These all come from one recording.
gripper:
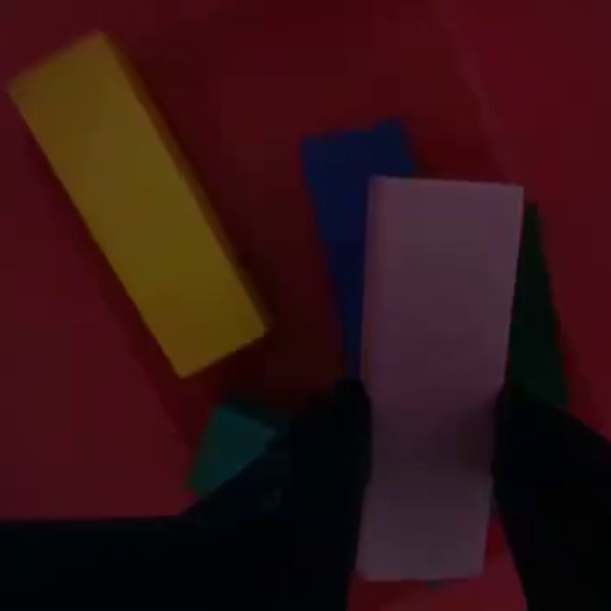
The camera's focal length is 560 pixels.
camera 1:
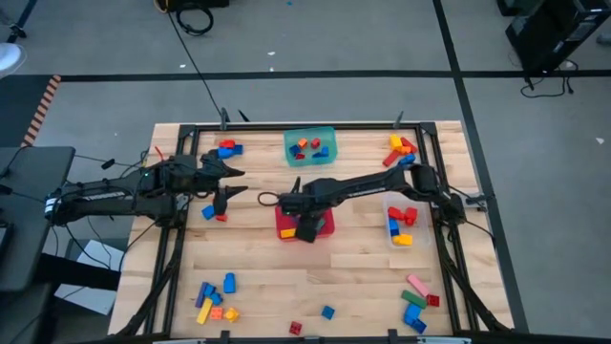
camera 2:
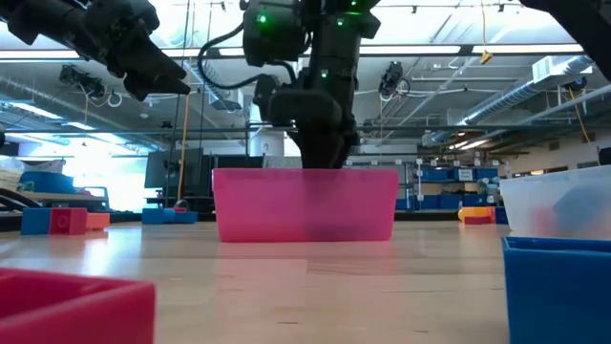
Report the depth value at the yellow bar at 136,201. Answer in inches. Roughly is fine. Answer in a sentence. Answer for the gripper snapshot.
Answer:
That's 5 in.
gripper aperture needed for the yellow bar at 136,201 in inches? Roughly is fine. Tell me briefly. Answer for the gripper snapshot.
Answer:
About 1 in, judging by the image.
